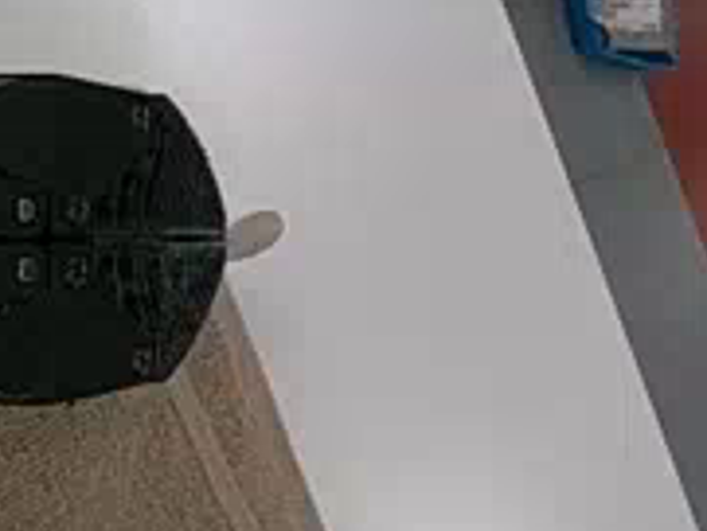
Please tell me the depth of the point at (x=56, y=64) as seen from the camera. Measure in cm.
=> 29.2
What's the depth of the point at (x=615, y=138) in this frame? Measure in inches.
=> 73.3
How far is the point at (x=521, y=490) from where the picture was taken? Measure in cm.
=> 36.8
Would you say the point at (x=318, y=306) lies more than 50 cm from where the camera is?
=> No.
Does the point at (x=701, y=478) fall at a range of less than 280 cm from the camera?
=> Yes.
